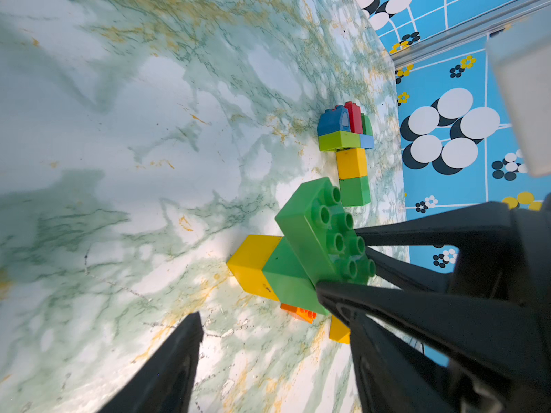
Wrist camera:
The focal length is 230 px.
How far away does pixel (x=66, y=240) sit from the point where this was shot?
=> 11.1 cm
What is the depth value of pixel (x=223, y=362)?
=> 17.9 cm
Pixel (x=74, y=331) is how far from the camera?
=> 11.3 cm
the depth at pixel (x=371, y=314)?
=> 10.1 cm
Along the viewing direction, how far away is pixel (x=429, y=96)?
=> 65.7 cm
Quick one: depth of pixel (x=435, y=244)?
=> 11.6 cm
